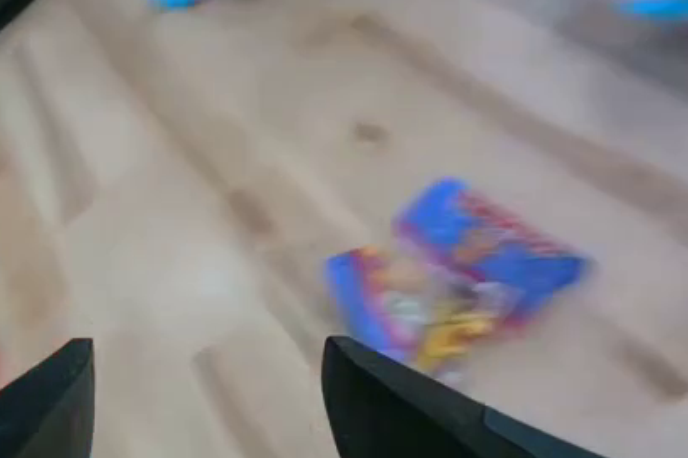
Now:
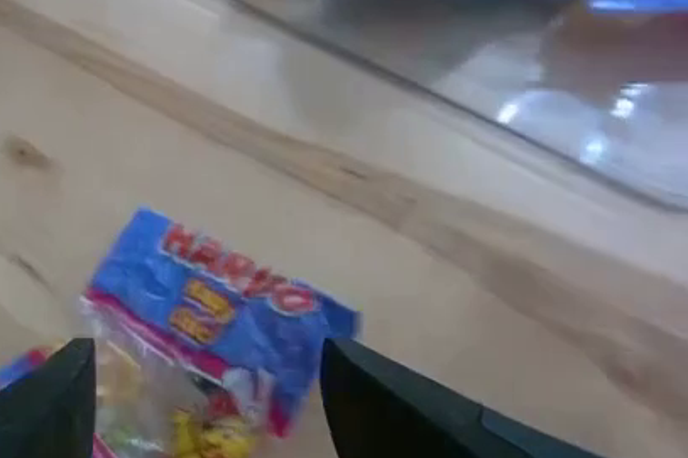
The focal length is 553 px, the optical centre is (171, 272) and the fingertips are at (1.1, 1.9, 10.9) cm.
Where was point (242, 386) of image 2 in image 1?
[493, 293]
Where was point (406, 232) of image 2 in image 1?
[662, 220]
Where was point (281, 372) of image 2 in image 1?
[522, 289]
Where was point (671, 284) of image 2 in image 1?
out of view
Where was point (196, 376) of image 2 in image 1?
[460, 282]
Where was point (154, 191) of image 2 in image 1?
[460, 166]
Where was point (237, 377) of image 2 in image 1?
[490, 287]
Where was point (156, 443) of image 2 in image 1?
[419, 316]
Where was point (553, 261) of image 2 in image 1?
out of view
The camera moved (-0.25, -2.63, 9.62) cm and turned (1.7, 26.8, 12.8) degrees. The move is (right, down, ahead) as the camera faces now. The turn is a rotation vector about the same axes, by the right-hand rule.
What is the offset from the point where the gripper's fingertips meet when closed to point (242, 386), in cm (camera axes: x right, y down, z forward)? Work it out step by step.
Same point in image 1: (493, 293)
Lens distortion: small
Corrected for the turn = (493, 293) rotated by (-1.7, -26.8, -12.8) degrees = (205, 270)
Disparity in y = 270 - 386 = -116 px
Pixels from centre = 270 - 272 = -2 px
Depth = (focal length * move down - pixels from centre * move ahead) / disparity = (553 * (-2.63) - (-2) * 9.62) / (-116) = (-1454.39 - (-19.24)) / (-116) = -1435.15 / (-116) = 12.4 cm
Right of the camera = (x - centre x) * depth / focal length = (242 - 171) * 12.4 / 553 = 1.6 cm
Down from the camera = (y - centre y) * depth / focal length = (386 - 272) * 12.4 / 553 = 2.6 cm
Offset = (right, down, depth) - fingertips = (1.6, 2.6, 12.4) - (1.1, 1.9, 10.9) = (0.5, 0.7, 1.5) cm
Would the fingertips close on that exact spot? maybe
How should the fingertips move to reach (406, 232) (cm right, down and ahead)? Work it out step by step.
Same point in image 1: (662, 220)
Lens distortion: small
Corrected for the turn = (662, 220) rotated by (-1.7, -26.8, -12.8) degrees = (302, 188)
Disparity in x = 302 - 406 = -104 px
Pixels from centre = 302 - 171 = 131 px
Depth = (focal length * move right - pixels from centre * move ahead) / disparity = (553 * (-0.25) - 131 * 9.62) / (-104) = (-138.25 - 1260.22) / (-104) = -1398.47 / (-104) = 13.4 cm
Right of the camera = (x - centre x) * depth / focal length = (406 - 171) * 13.4 / 553 = 5.7 cm
Down from the camera = (y - centre y) * depth / focal length = (232 - 272) * 13.4 / 553 = -1.0 cm
Offset = (right, down, depth) - fingertips = (5.7, -1.0, 13.4) - (1.1, 1.9, 10.9) = (4.6, -2.9, 2.5) cm
Would the fingertips close on that exact spot? no
